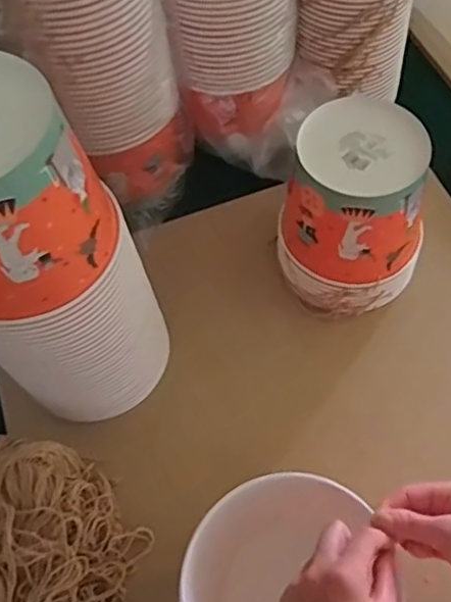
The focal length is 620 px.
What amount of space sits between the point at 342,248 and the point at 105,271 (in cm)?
24.5

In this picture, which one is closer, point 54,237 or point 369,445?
point 54,237

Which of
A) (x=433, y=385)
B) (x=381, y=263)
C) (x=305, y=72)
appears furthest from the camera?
(x=305, y=72)

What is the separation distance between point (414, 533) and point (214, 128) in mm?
533

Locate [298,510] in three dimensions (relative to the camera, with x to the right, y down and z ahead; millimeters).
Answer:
(70, 199, 590)

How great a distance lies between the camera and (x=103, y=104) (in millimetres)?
648

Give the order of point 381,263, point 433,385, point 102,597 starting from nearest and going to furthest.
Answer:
1. point 102,597
2. point 381,263
3. point 433,385

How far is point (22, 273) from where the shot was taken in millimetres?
450

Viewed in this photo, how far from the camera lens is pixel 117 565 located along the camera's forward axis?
1.981ft

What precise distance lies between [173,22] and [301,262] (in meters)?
0.292

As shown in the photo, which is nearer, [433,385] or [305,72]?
[433,385]

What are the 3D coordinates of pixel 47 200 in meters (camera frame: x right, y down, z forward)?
(-0.116, -0.067, 0.421)

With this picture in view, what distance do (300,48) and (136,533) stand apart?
24.20 inches

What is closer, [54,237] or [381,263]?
[54,237]

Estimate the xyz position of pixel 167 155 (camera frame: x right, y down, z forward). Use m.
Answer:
(-0.069, -0.178, 0.766)

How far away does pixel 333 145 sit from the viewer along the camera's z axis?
0.613m

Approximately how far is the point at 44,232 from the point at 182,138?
36.1 centimetres

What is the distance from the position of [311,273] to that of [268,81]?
0.241 metres

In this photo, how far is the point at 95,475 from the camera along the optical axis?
64.3 cm

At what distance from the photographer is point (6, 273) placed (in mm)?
444

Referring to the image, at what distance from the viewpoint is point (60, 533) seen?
0.574 m

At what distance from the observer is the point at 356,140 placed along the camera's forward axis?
610 millimetres

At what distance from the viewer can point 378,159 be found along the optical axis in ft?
1.943
